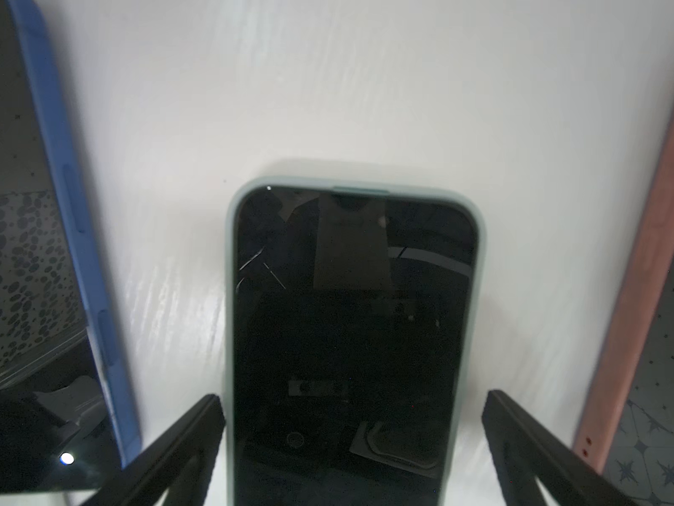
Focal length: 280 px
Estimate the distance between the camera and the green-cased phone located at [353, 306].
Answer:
~8.6 centimeters
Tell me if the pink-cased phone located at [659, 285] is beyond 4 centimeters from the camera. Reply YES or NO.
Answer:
YES
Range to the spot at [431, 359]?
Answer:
~8.8 centimeters
